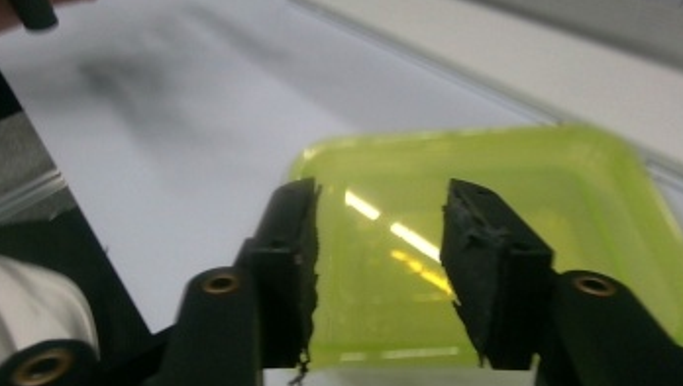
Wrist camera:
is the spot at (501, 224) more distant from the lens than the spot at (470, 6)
No
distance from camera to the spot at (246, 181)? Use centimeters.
26.8
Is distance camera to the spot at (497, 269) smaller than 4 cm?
No
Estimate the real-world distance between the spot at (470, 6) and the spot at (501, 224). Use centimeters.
32.3
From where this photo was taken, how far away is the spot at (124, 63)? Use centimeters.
38.1
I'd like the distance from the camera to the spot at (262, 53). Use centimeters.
36.7
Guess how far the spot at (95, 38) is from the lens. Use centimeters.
42.2
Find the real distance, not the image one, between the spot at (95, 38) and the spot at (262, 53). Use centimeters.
18.9
